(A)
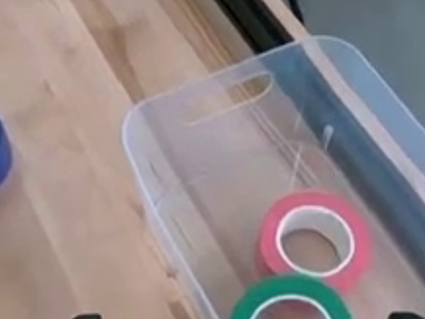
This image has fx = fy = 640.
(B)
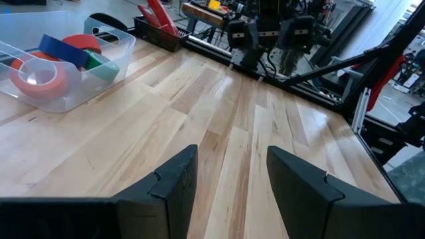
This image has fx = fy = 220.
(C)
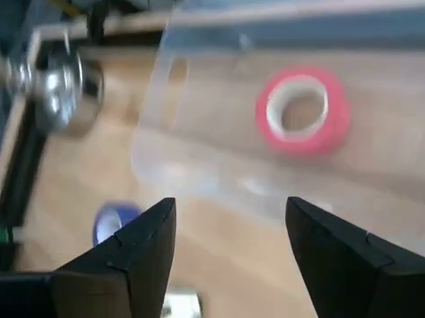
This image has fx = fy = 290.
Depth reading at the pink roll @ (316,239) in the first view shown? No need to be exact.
362 mm
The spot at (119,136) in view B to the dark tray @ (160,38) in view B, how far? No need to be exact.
424 mm
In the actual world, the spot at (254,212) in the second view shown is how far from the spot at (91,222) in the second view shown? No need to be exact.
258 mm
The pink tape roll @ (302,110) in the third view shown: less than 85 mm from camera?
No
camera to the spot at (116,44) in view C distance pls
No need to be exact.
376 mm
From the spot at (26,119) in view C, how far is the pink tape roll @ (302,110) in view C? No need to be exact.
477 mm
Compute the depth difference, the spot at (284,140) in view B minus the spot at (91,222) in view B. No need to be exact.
390 mm
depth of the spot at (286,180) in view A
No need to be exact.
399 mm
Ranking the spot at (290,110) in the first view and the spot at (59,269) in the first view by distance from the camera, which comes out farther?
The spot at (290,110) in the first view
